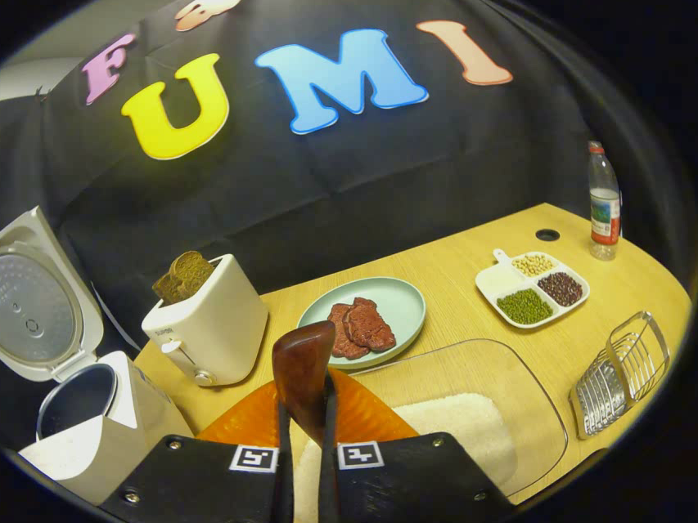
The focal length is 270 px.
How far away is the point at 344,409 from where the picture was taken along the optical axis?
0.317 feet

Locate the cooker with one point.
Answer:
[94, 423]

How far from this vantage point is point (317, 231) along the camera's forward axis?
0.624 m

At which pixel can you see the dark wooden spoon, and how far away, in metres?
(302, 362), 0.092 metres

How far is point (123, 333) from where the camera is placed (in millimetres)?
686

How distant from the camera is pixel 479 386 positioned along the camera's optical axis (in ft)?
0.794

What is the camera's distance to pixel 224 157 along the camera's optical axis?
0.527 m

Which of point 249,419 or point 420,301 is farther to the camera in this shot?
point 420,301

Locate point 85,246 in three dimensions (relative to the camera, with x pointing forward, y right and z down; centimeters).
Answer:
(54.2, -86.5, -6.2)

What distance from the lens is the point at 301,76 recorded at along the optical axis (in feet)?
1.525

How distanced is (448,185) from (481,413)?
1.812 feet

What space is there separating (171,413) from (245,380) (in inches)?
5.78

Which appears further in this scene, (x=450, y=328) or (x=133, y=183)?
(x=133, y=183)

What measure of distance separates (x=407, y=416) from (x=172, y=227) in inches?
27.39

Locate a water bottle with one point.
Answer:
(604, 203)

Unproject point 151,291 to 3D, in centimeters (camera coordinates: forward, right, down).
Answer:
(63.4, -59.5, 10.6)

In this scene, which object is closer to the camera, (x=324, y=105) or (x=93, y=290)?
(x=324, y=105)

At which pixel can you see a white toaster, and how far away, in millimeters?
[207,329], 313 millimeters

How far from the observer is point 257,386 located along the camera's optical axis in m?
0.347

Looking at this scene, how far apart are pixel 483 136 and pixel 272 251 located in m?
0.642

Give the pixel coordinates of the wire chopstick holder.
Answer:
(621,370)

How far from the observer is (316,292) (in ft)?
1.898
